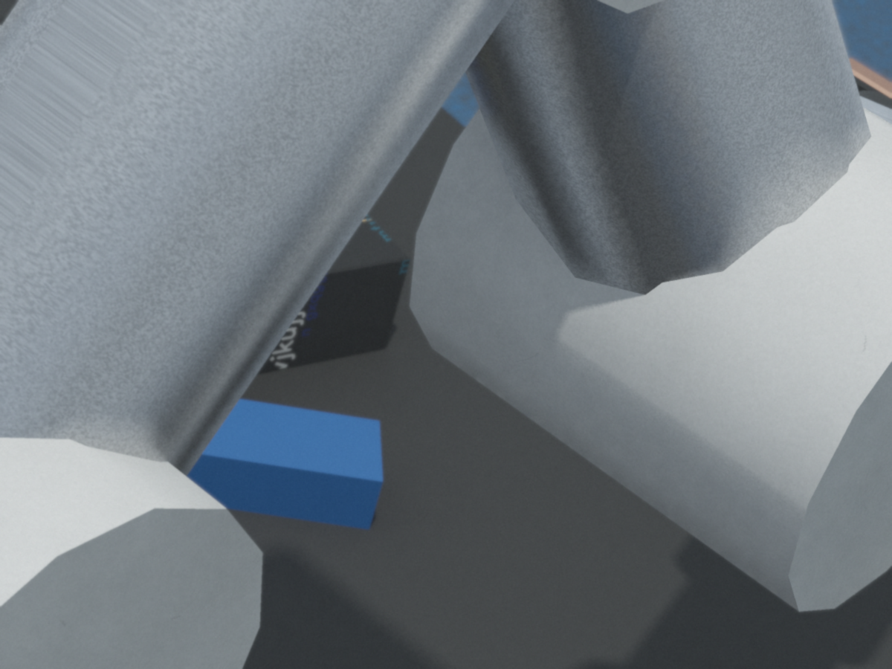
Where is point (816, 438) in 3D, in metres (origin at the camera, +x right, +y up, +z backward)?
(0.064, -0.018, -0.426)

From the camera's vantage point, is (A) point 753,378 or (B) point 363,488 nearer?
(A) point 753,378

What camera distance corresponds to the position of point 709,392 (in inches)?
17.21

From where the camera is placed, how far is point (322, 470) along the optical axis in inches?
28.86

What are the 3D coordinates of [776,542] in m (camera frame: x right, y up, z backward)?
(0.059, -0.037, -0.440)

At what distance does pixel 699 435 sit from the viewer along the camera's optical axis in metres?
0.440

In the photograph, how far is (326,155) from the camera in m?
0.383

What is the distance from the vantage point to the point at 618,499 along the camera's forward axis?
78.9 centimetres

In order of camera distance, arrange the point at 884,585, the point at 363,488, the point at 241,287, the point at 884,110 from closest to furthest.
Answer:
1. the point at 241,287
2. the point at 884,110
3. the point at 363,488
4. the point at 884,585

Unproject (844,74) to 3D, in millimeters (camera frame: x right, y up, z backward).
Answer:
(72, 47, -441)

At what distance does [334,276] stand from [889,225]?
374 mm

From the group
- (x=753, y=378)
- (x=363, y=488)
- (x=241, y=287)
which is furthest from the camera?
(x=363, y=488)

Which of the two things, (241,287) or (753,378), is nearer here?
(241,287)

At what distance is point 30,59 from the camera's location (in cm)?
38.0

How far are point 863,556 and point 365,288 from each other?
35.1cm

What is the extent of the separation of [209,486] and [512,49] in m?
0.338

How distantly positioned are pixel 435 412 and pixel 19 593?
17.87 inches

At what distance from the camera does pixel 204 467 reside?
2.390ft

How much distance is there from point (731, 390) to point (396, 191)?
1.595 ft

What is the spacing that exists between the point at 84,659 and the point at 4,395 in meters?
0.043

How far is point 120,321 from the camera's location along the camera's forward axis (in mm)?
376

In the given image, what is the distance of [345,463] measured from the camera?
0.739m

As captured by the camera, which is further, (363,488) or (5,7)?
(5,7)
